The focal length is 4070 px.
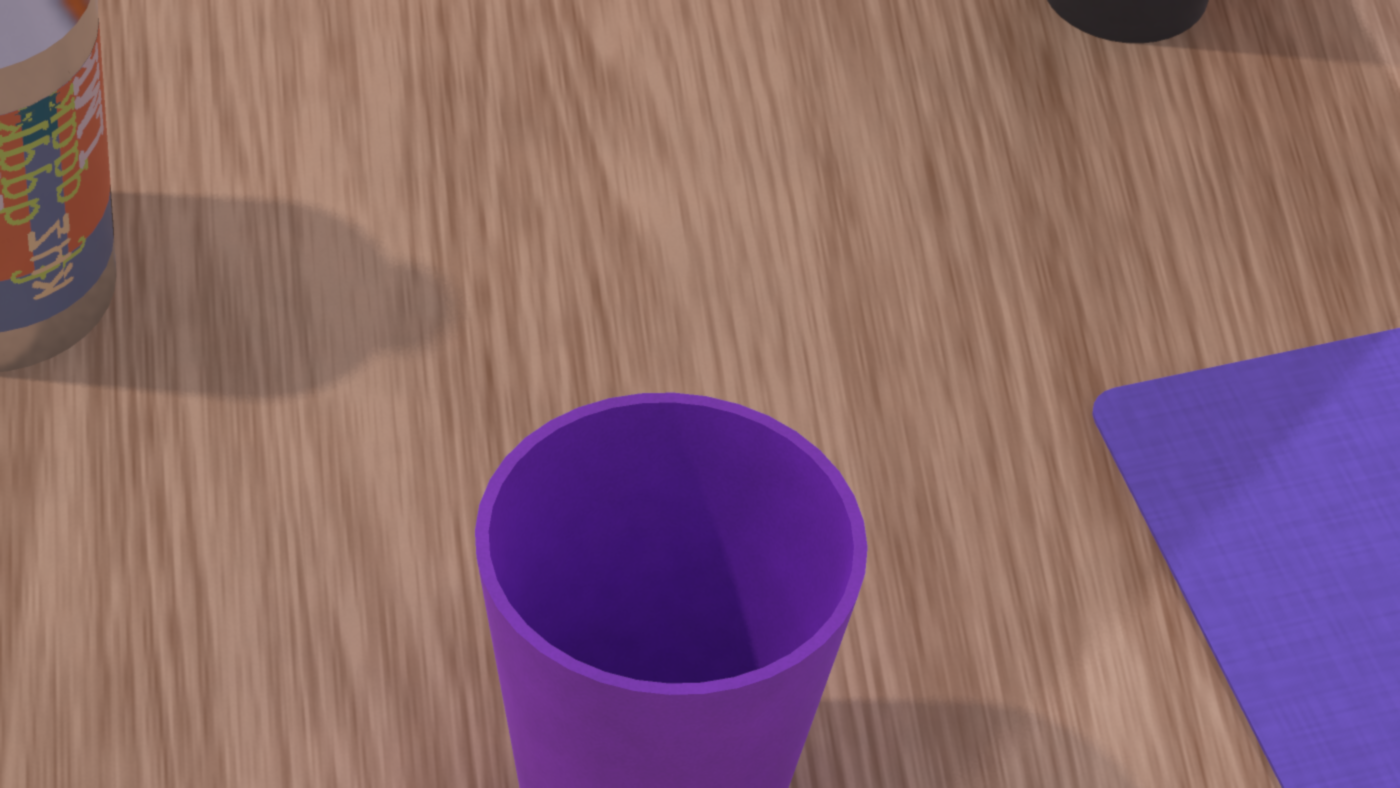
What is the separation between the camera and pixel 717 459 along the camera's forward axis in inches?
36.58

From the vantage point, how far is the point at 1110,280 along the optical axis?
1.088 meters

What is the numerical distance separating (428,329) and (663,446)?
150 mm

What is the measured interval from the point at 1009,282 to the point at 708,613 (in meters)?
0.170

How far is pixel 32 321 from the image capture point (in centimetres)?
103.4

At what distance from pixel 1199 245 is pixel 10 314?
318 millimetres

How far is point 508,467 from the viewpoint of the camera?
905 mm

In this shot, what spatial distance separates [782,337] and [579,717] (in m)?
0.209

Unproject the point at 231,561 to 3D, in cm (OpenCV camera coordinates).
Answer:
(-11.6, 4.1, 100.6)

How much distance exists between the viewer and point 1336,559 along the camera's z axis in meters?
1.025

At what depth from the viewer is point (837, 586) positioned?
0.907m

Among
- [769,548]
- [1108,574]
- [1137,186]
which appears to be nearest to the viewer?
[769,548]

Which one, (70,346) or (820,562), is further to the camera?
(70,346)

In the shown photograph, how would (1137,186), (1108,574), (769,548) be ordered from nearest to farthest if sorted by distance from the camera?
(769,548) → (1108,574) → (1137,186)

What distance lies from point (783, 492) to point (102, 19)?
12.06 inches

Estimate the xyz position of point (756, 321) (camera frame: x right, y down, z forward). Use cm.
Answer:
(1.5, -1.9, 107.0)

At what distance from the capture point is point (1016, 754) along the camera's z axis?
0.980 meters

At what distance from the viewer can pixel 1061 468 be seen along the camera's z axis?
3.419ft

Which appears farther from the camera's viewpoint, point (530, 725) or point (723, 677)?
point (723, 677)

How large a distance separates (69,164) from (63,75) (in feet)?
0.098

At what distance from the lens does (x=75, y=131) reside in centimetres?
100.1

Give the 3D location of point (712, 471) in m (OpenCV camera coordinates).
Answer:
(0.003, 0.018, 0.932)

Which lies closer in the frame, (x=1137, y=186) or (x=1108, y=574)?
(x=1108, y=574)
